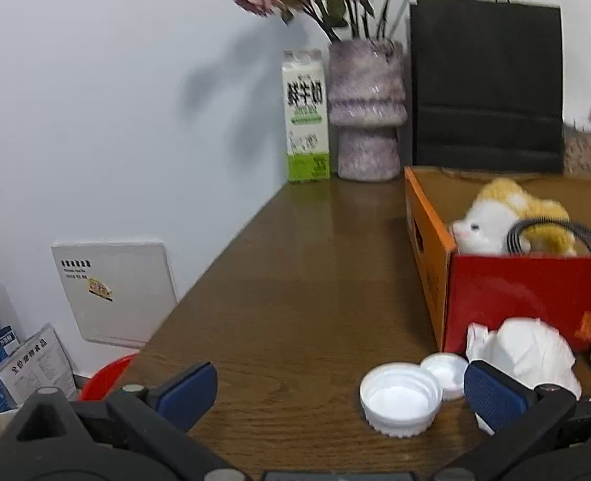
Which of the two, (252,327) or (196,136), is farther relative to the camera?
(196,136)

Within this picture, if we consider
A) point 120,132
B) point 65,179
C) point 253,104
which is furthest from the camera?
point 65,179

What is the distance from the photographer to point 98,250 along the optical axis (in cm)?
97.4

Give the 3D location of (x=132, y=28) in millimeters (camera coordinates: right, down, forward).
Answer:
(-381, -481, 748)

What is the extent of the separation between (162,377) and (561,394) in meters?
0.222

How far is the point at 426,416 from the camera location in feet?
0.537

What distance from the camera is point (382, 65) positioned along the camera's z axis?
56.8cm

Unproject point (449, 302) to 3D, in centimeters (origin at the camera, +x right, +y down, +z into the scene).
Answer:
(8.2, 3.3, 19.7)

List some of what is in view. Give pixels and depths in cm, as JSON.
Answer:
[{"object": "white ridged plastic caps", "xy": [399, 401], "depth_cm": 17.3}]

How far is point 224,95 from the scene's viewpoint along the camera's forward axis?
762mm

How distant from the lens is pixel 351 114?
60.8 cm

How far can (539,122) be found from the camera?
53.9cm

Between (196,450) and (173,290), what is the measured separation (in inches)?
37.21

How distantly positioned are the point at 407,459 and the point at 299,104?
58.8 cm

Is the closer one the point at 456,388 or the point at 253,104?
the point at 456,388

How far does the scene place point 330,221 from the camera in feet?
1.556

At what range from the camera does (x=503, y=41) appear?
1.684ft

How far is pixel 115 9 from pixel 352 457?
0.977 meters
